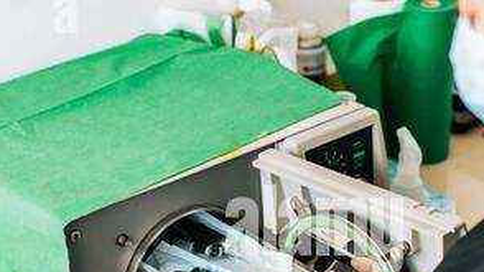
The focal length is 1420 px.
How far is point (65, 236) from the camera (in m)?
1.705
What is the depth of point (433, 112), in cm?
243.1
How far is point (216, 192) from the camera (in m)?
1.868
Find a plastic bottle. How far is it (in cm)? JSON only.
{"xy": [409, 168], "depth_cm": 214.9}
